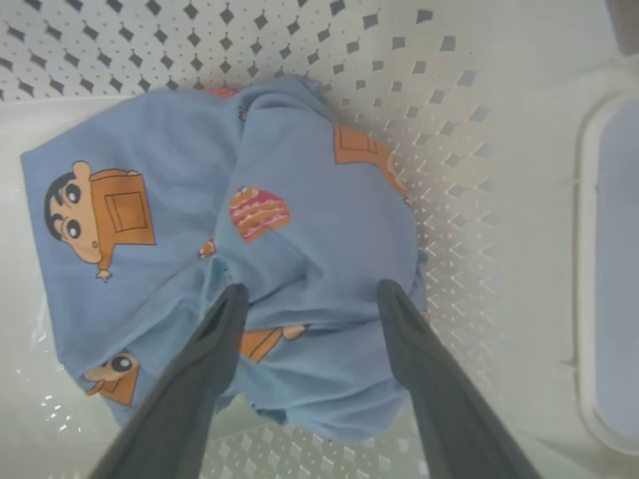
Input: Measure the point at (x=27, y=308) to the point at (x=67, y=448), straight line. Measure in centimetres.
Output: Around 7.6 cm, point to point.
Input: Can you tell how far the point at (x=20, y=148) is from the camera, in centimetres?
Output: I'd say 14.7 cm.
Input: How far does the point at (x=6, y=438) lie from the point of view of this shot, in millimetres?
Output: Approximately 160 mm.
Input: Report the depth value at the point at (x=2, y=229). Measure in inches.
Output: 6.1 in or so.
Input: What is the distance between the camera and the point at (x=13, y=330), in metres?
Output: I'd estimate 0.160 m.
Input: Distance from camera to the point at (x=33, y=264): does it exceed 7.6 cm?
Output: yes
